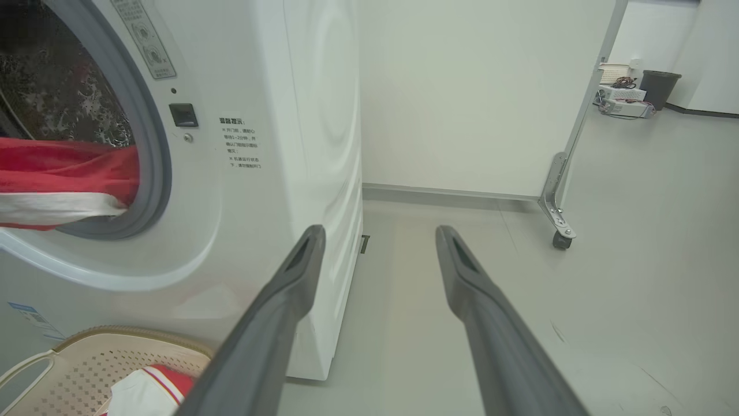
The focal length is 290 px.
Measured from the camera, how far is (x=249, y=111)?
22.3cm

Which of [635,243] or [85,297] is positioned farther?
[635,243]

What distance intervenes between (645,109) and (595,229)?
1927 mm

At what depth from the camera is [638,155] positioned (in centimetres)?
136.1

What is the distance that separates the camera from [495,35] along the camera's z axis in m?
0.654

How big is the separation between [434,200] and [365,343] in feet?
1.916

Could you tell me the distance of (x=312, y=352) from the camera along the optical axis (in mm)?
414

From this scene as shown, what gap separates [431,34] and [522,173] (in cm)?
47.2

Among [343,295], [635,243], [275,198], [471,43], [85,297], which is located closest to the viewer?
[275,198]

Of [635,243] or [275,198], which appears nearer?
[275,198]

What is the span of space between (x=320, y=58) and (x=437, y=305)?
534mm

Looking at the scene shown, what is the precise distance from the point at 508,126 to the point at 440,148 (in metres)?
0.189

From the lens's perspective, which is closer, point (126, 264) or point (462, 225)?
point (126, 264)

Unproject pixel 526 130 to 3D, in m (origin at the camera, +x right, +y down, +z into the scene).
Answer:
(0.427, -0.207, 0.772)

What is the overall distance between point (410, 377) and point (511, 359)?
513 millimetres

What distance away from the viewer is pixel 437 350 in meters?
0.539

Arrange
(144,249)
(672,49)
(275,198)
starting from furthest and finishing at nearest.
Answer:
1. (672,49)
2. (144,249)
3. (275,198)

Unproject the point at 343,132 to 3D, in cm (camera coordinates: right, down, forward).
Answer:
(-4.2, -12.2, 46.8)

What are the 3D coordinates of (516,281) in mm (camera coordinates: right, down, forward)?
(357, 182, 693)

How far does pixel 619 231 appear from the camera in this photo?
0.854 m

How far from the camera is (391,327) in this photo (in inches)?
22.85

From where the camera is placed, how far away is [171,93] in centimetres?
23.8

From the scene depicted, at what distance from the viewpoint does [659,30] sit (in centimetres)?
209.5
